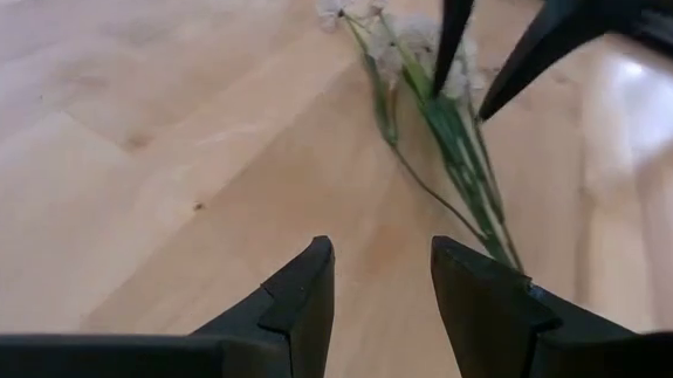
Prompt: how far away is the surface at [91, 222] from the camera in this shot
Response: 164 mm.

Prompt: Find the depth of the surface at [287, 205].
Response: 195 mm.

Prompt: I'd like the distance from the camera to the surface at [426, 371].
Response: 158 mm.

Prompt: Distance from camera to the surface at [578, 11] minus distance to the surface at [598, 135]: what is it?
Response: -166 mm.

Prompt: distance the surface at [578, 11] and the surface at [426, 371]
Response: 163 mm.

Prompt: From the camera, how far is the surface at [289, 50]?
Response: 284 mm.

